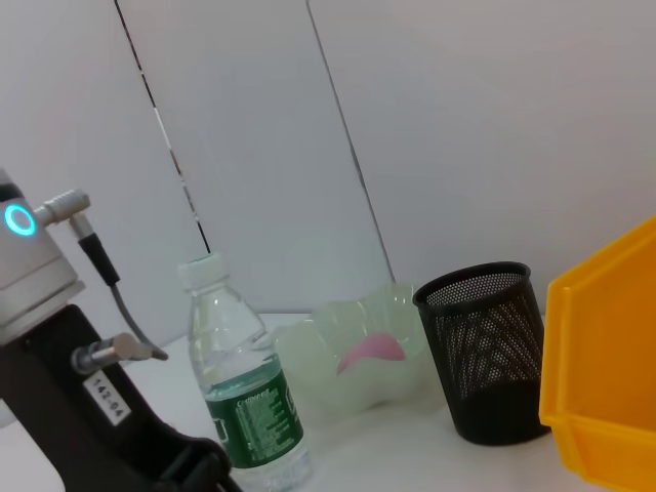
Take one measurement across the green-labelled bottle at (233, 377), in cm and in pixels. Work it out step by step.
Actual span ~ 5.7 cm
Opposite edges: (201, 390), (279, 361)
Apparent span = sqrt((279 - 201)**2 + (390 - 361)**2) = 83 px
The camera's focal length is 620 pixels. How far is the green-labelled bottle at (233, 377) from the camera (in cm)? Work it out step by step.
Distance from the camera = focal length * actual span / apparent span = 620 * 5.7 / 83 = 42.6 cm
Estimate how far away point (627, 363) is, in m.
0.343
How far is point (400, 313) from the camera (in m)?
0.657
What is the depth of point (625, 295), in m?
0.347
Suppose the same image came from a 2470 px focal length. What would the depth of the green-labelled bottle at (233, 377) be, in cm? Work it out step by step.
Distance from the camera = focal length * actual span / apparent span = 2470 * 5.7 / 83 = 169.6 cm
